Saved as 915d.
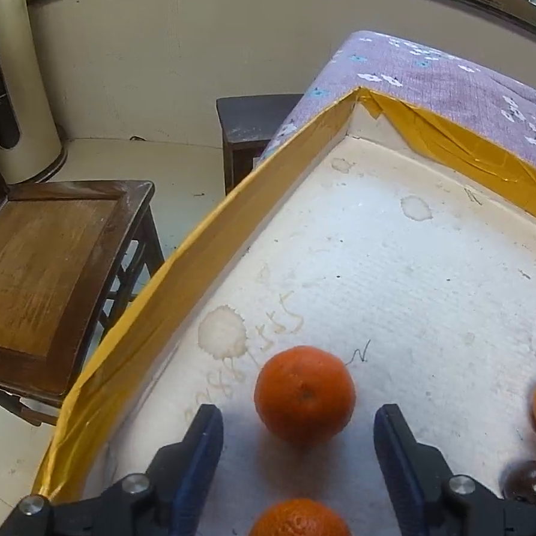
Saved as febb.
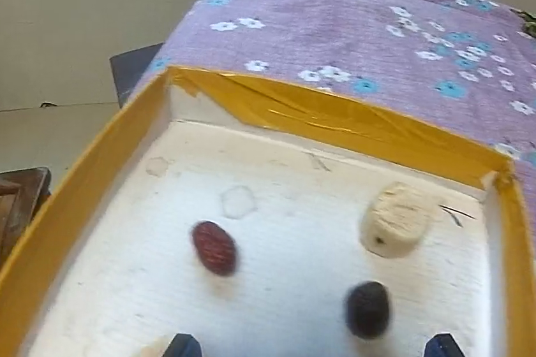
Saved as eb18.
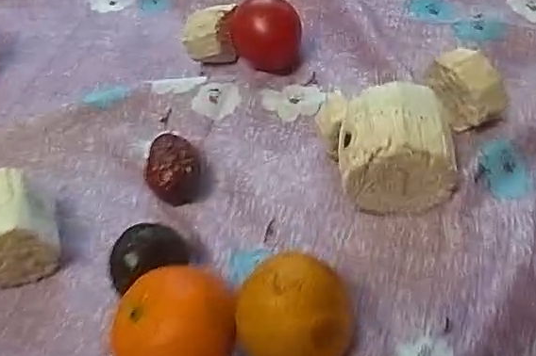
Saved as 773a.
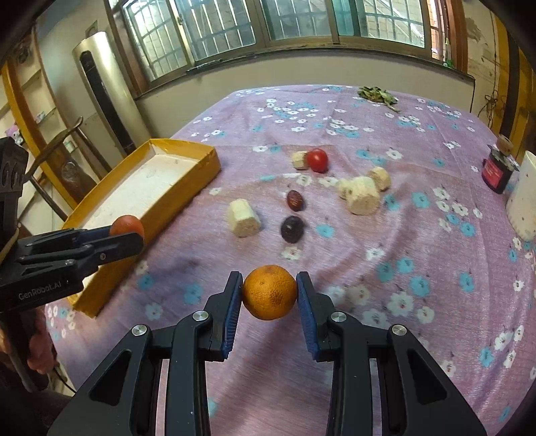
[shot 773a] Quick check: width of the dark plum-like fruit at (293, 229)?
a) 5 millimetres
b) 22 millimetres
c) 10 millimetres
b
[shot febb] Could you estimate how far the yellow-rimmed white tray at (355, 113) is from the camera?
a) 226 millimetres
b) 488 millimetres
a
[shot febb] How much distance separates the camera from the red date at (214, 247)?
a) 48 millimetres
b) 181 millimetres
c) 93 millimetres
b
